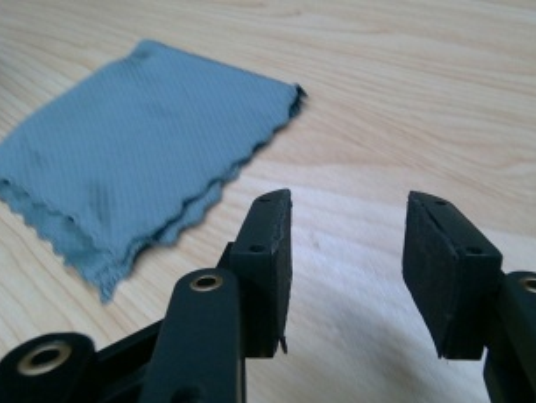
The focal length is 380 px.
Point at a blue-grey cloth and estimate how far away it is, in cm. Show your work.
Position in the image: (111, 169)
Opposite edges: (39, 232), (227, 66)
Apparent size = √((227 − 39)² + (232 − 66)²) = 251 px
Actual size ≈ 13.0 cm
Distance from the camera = focal length × actual size ÷ apparent size = 380 × 13.0 ÷ 251 = 19.7 cm
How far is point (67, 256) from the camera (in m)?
0.158
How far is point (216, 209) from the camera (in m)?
0.165
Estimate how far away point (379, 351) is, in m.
0.123
